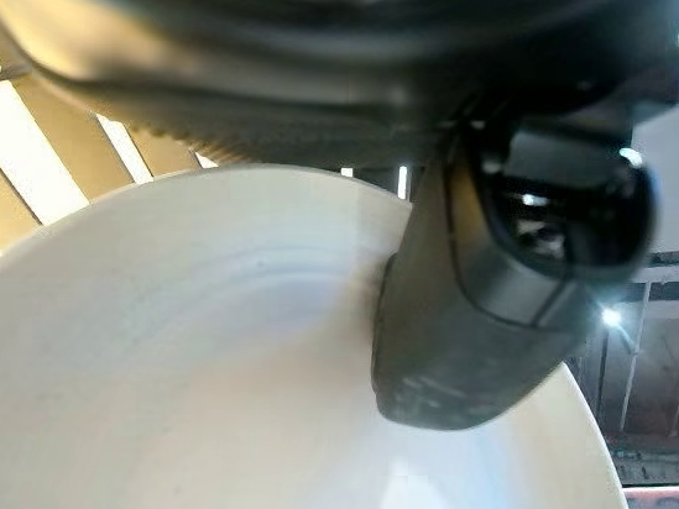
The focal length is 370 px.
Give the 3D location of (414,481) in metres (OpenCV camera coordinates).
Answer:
(0.020, 0.060, 0.095)

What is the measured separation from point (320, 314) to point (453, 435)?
48 millimetres

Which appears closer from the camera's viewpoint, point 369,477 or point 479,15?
point 479,15

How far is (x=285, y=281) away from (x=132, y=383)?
34 mm

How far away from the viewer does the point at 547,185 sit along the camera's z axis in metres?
0.05

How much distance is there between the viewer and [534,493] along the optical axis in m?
0.10

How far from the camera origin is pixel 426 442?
0.09m

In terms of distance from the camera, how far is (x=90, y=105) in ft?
0.21

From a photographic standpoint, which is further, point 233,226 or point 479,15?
point 233,226

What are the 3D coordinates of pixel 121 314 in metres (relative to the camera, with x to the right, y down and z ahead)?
(-0.038, 0.011, 0.068)

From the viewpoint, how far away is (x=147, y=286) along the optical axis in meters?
0.07

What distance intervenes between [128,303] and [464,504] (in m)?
0.10

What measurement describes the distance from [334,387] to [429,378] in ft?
0.11

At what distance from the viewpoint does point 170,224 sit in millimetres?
65

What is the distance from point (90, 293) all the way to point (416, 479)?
0.09m

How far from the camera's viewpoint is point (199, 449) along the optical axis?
0.08 meters

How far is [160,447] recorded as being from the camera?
75 mm

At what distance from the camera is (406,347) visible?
2.44 inches

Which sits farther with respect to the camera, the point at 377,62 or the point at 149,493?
the point at 149,493

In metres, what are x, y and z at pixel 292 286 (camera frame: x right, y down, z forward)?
(-0.010, 0.007, 0.081)

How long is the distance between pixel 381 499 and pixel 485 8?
0.336ft
